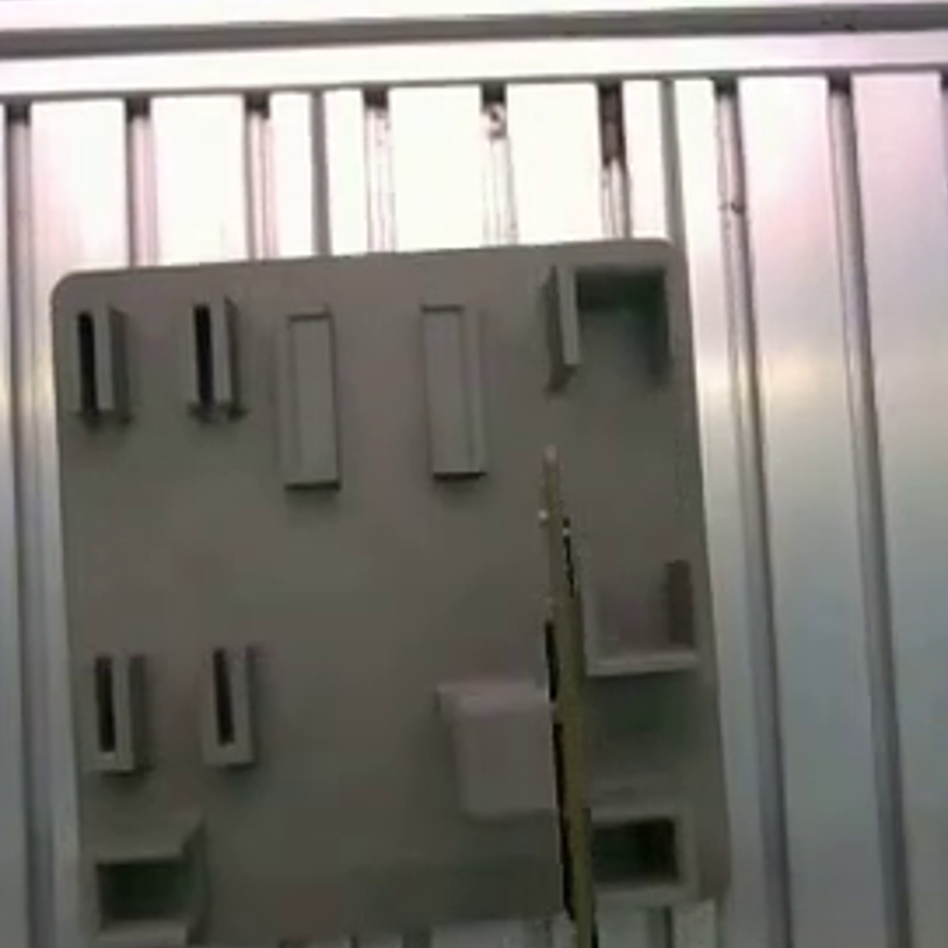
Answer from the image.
To fit around the grey fixture plate at pixel 302,446, the fingers should spread 8 inches.
The grey fixture plate at pixel 302,446 is at a depth of 17 inches.
